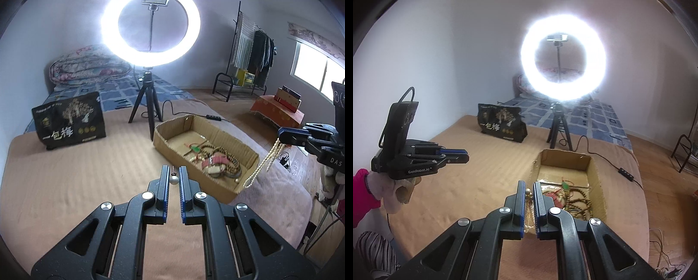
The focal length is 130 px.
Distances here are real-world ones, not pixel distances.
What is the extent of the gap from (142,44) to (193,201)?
14.21 inches

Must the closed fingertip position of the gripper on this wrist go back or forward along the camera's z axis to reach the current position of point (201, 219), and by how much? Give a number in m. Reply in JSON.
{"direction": "back", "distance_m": 0.063}

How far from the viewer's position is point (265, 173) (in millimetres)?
340

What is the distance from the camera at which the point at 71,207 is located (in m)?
0.187

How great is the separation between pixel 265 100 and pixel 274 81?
1.580 metres

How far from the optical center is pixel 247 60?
171.3 cm

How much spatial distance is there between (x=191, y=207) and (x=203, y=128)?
375 mm

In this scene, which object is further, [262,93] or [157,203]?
[262,93]

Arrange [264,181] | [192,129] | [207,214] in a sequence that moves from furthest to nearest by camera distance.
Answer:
[192,129] → [264,181] → [207,214]

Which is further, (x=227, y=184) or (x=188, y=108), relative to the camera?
(x=188, y=108)

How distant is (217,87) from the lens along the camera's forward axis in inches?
86.08

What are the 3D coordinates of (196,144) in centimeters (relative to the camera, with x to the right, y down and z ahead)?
(7.1, 2.5, 40.2)

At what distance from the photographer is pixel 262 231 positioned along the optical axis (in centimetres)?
4.5

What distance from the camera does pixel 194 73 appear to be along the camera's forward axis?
1908 mm

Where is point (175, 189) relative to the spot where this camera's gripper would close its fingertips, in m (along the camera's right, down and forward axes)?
(0.006, 0.082, 0.148)

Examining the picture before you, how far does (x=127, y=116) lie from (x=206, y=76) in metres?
1.951

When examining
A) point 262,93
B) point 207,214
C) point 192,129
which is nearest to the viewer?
point 207,214

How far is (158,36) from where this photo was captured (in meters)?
0.279

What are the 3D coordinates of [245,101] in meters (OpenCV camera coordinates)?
(1.314, -0.633, 2.084)

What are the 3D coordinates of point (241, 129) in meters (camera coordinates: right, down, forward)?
(0.693, -0.068, 1.229)

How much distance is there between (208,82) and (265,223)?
2396 mm

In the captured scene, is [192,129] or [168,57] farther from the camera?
[192,129]

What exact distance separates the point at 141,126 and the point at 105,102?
319 millimetres

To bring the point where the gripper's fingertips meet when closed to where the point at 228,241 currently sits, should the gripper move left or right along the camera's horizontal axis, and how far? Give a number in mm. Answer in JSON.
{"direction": "right", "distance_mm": 25}

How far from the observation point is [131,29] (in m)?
0.244

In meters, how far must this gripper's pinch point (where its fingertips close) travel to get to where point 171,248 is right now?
0.169

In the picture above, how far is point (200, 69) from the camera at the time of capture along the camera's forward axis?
6.259 ft
